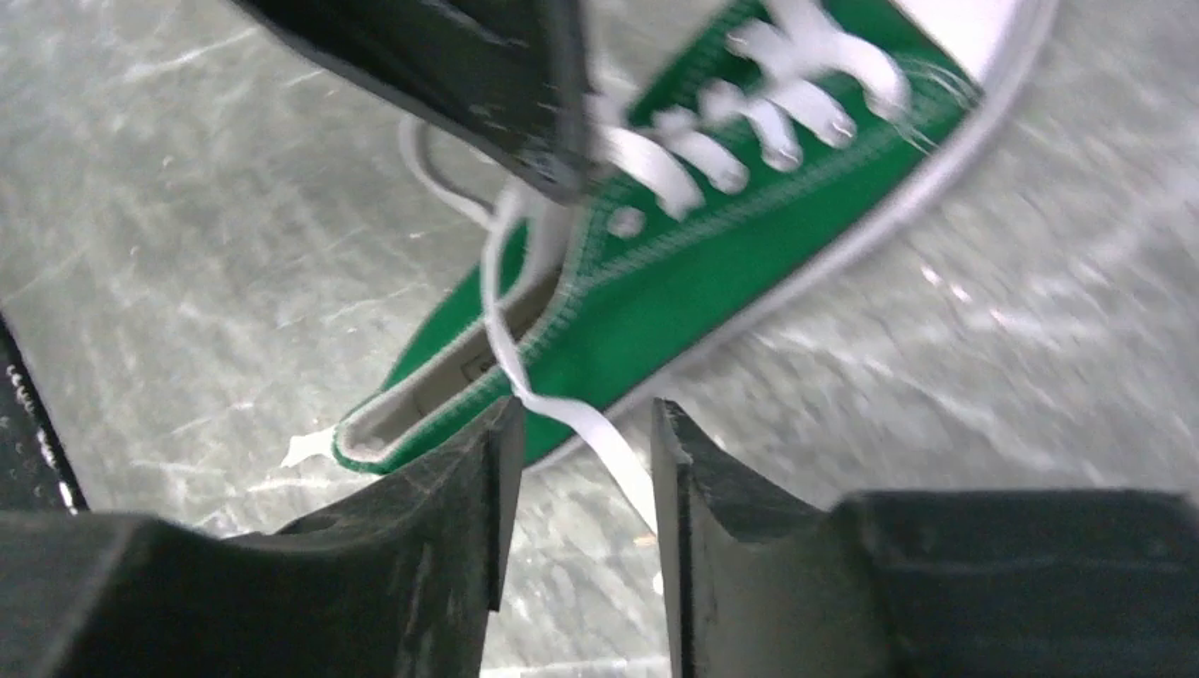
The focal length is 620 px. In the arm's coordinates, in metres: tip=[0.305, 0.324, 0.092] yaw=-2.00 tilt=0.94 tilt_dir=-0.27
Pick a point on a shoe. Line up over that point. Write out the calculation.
Shoe: at (679, 269)
Spot straight below the gripper: (630, 400)
Error right in the picture ≈ 0.018 m
Error up in the picture ≈ 0.041 m
Picture right, in the arm's axes = (cos(yaw), sin(yaw)) = (cos(-2.00), sin(-2.00)) = (-0.416, -0.909)
Picture up, in the arm's axes = (-sin(yaw), cos(yaw)) = (0.909, -0.416)
Move = error right · picture right + error up · picture up = 0.018 · (-0.416, -0.909) + 0.041 · (0.909, -0.416) = (0.030, -0.033) m
New position = tip + move = (0.305, 0.324) + (0.030, -0.033) = (0.335, 0.291) m
Distance to move = √(0.030² + (-0.033)²) = 0.045 m
Lined up before moving (within 0.02 m)? 0.045 ≥ 0.02, so no
